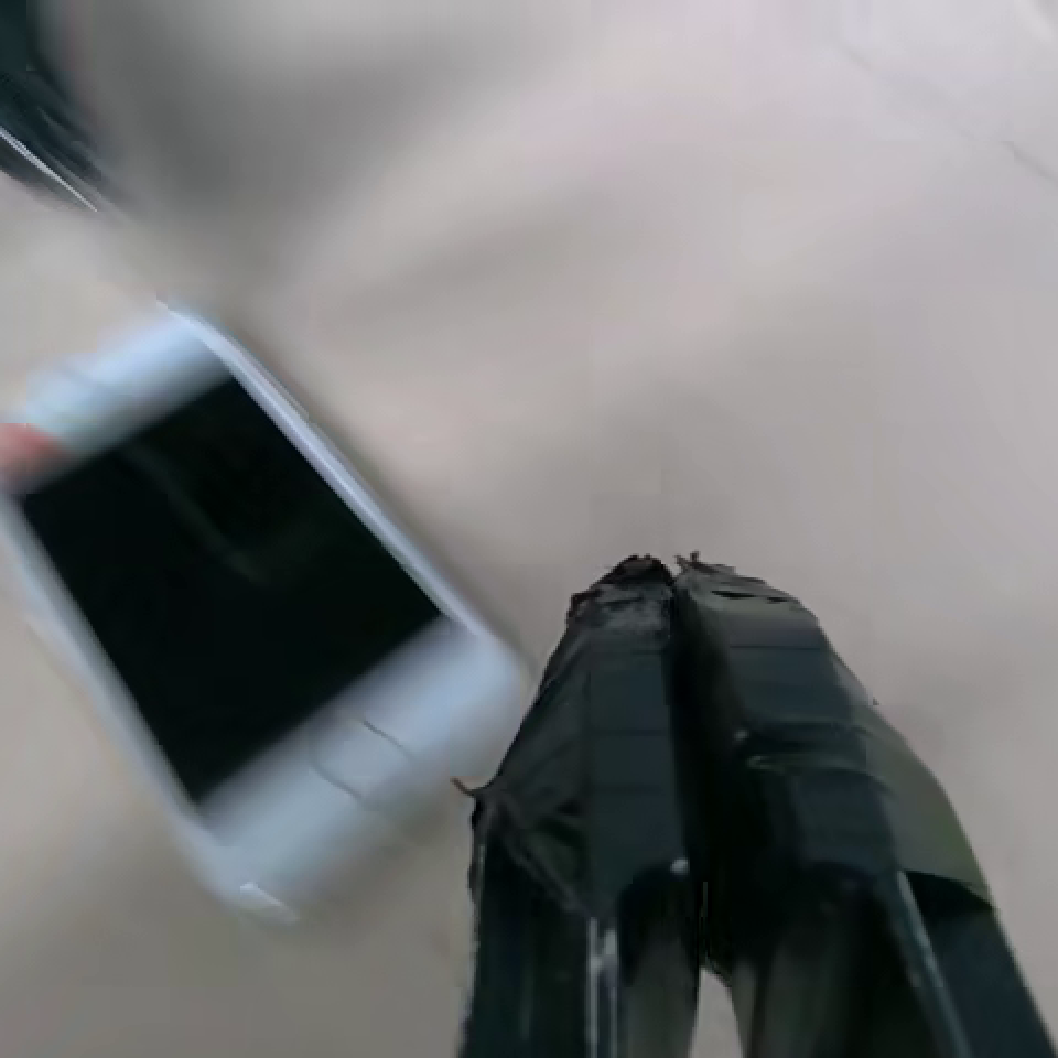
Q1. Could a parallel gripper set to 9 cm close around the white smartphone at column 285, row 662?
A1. yes

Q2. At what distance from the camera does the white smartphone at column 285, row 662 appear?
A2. approx. 15.3 cm

